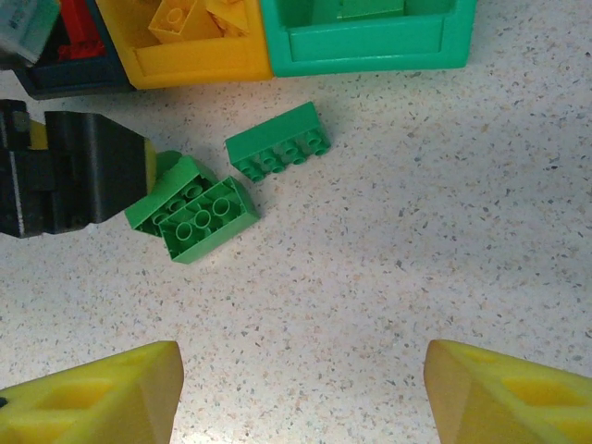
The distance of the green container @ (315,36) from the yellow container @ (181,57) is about 102 mm.
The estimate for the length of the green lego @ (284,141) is 63 mm.
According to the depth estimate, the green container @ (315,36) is 222 mm from the camera.
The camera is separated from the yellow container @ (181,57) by 258 mm.
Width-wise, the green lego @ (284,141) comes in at 33 mm.
